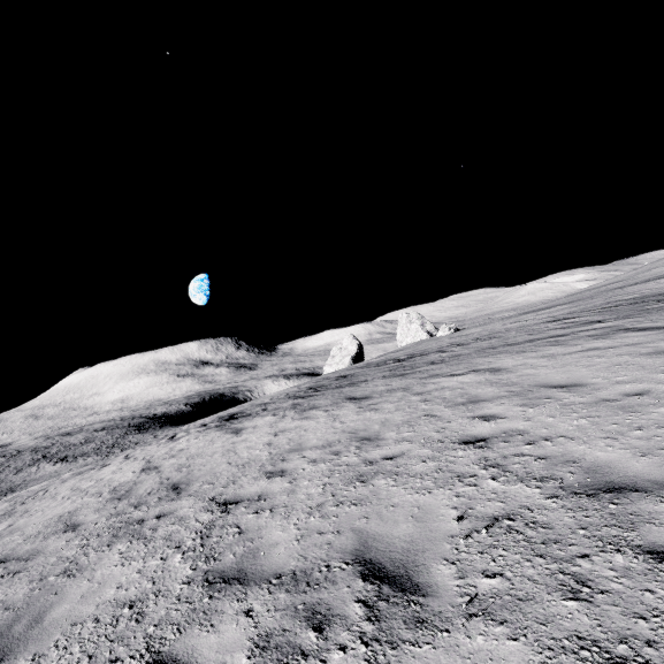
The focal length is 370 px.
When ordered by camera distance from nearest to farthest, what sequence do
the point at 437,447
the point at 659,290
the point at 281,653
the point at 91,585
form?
the point at 281,653 → the point at 91,585 → the point at 437,447 → the point at 659,290

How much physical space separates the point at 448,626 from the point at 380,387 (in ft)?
32.8

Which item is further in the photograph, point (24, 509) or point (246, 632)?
point (24, 509)

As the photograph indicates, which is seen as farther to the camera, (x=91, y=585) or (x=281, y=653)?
(x=91, y=585)

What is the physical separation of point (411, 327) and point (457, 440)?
174ft

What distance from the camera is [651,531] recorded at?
3.16m

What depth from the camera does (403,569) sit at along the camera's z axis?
3490 mm

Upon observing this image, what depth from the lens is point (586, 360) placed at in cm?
876

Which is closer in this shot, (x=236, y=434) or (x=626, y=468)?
(x=626, y=468)

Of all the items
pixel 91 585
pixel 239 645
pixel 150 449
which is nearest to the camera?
pixel 239 645

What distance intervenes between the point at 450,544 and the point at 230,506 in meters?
3.73

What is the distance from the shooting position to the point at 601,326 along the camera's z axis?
42.4ft

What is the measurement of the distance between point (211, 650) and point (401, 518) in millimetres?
2254

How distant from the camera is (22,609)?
15.0 feet

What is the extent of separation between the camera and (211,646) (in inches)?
124

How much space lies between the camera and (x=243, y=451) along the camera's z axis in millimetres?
9288

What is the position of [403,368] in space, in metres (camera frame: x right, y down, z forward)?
(3.09, 1.63, 16.06)

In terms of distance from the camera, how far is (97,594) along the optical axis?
446cm

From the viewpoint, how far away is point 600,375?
7446 mm

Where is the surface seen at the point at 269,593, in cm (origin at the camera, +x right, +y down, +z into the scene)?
(-61, 256, 364)

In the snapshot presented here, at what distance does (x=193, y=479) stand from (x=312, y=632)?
5918 mm

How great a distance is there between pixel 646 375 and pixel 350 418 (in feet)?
20.1

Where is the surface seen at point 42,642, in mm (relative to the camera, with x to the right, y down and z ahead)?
(-2982, 3199, 3817)
